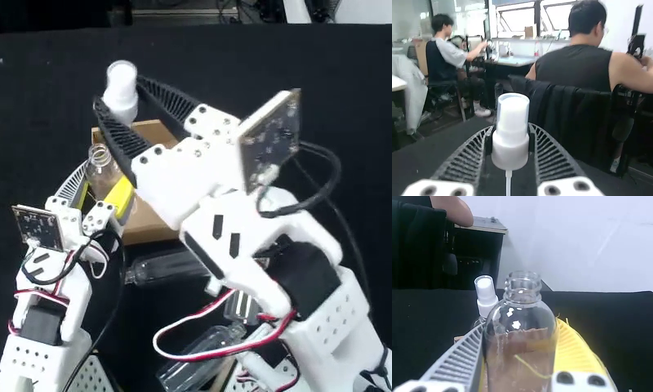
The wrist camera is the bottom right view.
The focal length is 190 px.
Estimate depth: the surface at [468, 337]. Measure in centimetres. 10.1 cm
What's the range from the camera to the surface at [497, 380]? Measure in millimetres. 103 mm
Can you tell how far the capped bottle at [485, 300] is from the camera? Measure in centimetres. 18.6 cm
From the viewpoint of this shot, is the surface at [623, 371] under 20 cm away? no
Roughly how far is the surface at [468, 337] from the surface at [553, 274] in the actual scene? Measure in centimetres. 120.6 cm
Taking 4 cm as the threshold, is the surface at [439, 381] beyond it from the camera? yes
